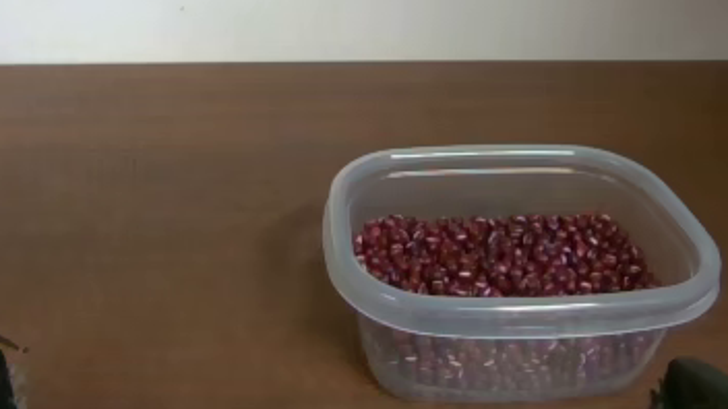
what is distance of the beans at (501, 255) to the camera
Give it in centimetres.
32.5 centimetres
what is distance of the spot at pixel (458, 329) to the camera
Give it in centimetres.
25.2 centimetres
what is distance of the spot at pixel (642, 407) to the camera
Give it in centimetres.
30.9 centimetres
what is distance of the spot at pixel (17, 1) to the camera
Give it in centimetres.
55.8 centimetres
